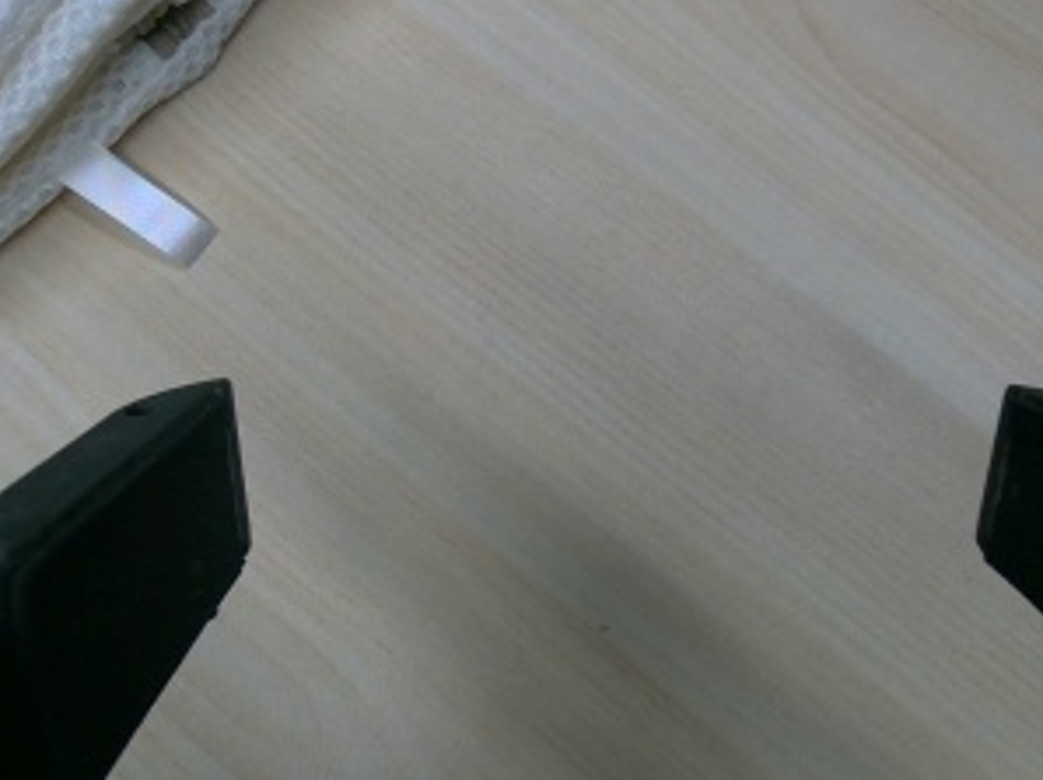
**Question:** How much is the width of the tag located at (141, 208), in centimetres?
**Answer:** around 1.2 centimetres

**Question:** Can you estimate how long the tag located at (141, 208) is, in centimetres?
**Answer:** around 3.0 centimetres

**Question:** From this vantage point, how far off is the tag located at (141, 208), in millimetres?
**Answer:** around 158 millimetres

